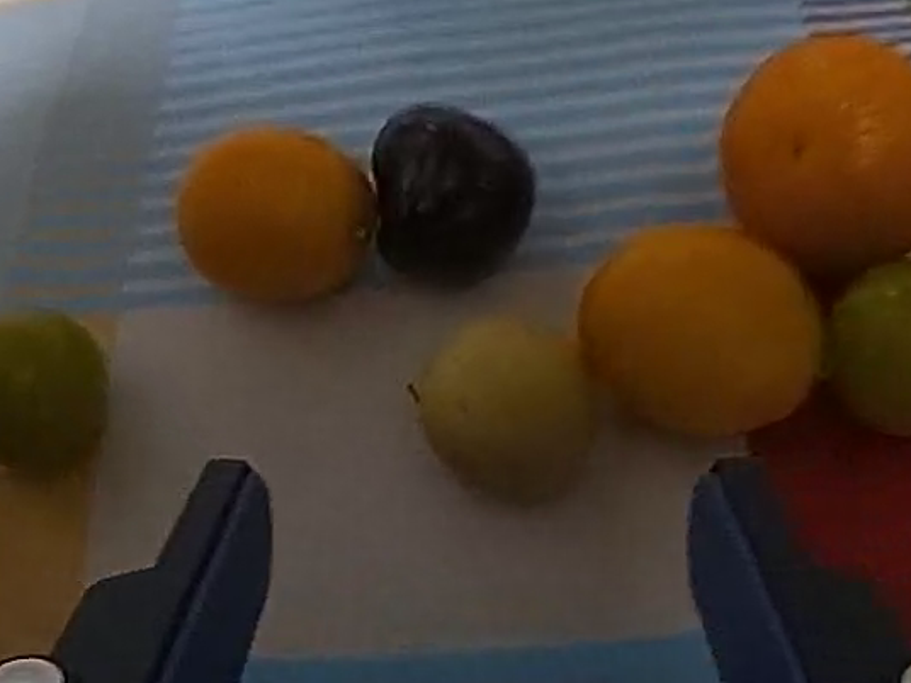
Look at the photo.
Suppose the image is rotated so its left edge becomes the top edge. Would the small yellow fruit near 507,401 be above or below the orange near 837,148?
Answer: above
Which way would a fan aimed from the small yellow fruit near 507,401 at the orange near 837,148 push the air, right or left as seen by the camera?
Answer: right
